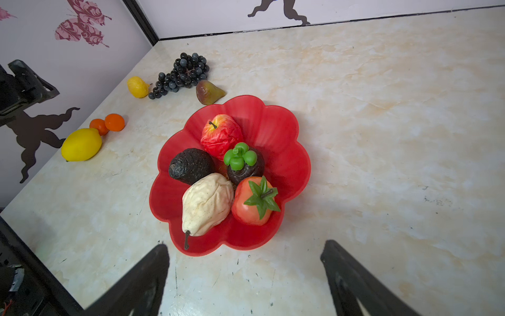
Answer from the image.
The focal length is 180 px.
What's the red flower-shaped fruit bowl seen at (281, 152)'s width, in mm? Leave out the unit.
245
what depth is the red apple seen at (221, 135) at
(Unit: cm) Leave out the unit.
27.9
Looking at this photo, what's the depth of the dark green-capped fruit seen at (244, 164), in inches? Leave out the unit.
10.1
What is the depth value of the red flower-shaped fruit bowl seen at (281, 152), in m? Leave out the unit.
0.285
